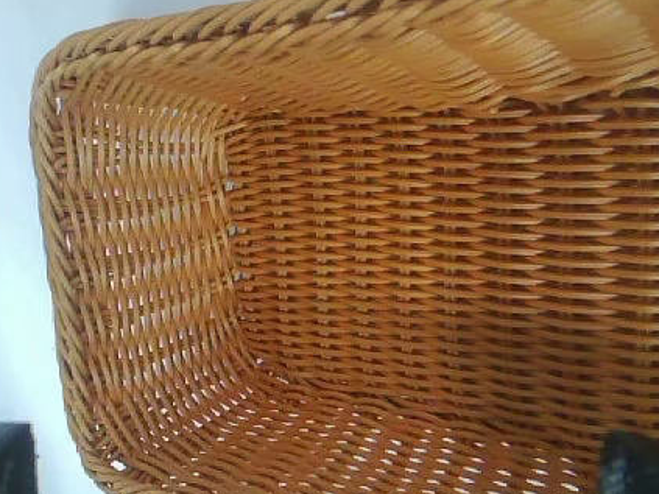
What's the camera depth reading for point 102,106? A rough figure will do.
Answer:
32cm.
Check whether the distance from the camera to point 639,56 is below 40cm. Answer yes or no.
Answer:
Yes.
Estimate the distance between the camera and point 204,2. A rough figure will do.
Answer:
36cm.
How far is point 538,44 to point 204,2? A rough figure will do.
Answer:
19cm.
From the camera, how far is point 312,419? A rough figure will do.
Answer:
34cm.
